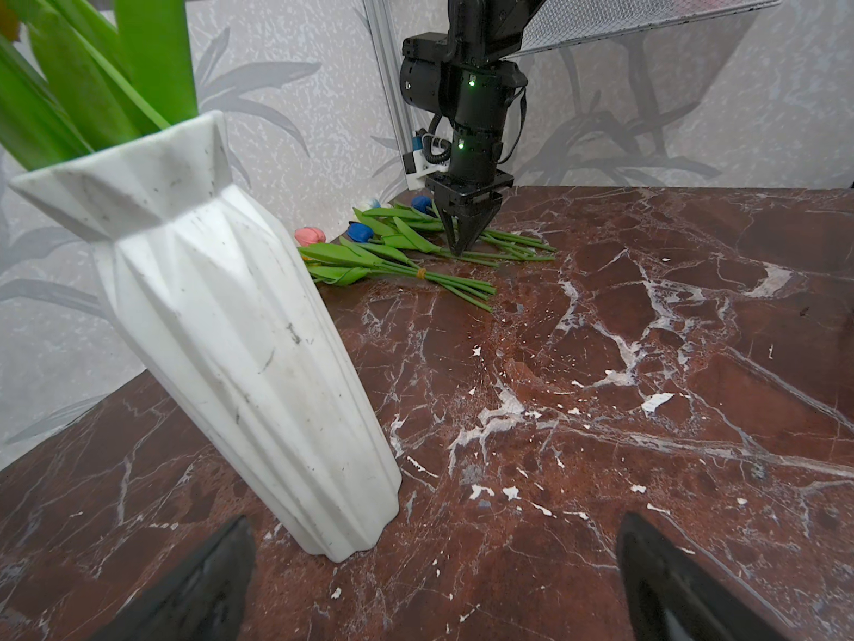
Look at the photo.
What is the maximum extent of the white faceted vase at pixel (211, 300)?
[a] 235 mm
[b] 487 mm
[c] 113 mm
a
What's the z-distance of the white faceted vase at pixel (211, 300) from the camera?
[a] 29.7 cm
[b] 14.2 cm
b
